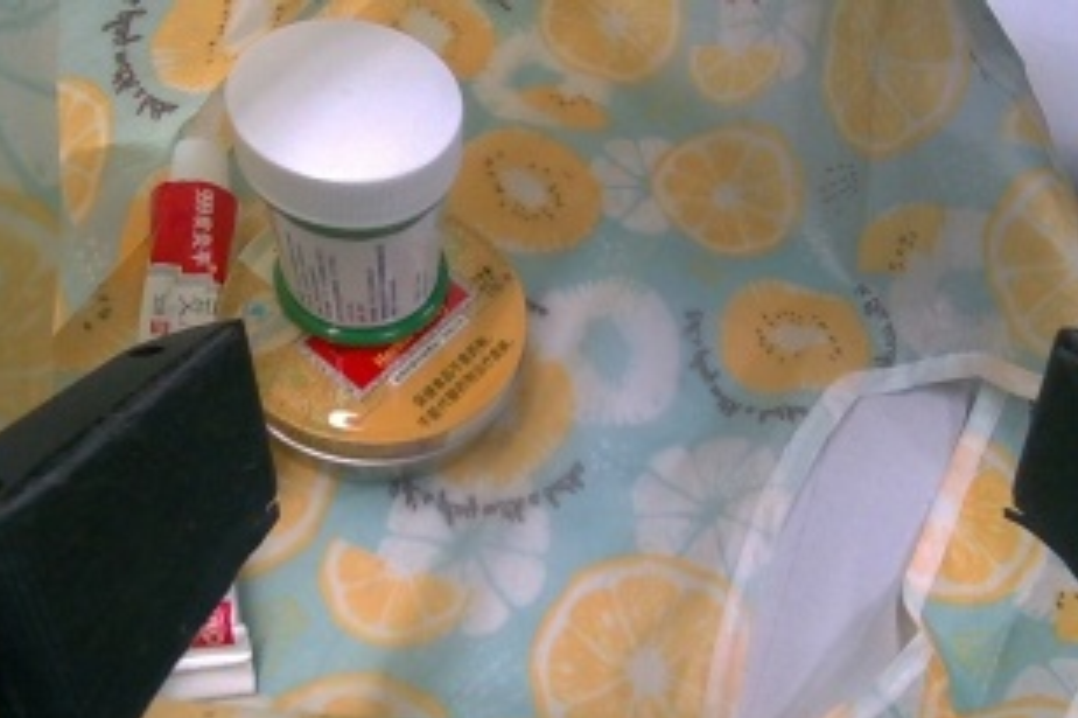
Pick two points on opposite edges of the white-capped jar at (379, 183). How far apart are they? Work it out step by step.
Actual size ≈ 3.4 cm
Endpoints: (250, 183), (449, 183)
Size in the image = 449 - 250 = 199 px
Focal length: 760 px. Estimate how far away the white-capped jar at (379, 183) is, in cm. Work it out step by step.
Depth = focal length * actual size / size in the image = 760 * 3.4 / 199 = 13.0 cm
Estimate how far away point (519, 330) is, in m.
0.183
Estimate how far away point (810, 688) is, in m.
0.181
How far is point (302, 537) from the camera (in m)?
0.173
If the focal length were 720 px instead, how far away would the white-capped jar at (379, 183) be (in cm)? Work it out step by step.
Depth = focal length * actual size / size in the image = 720 * 3.4 / 199 = 12.3 cm
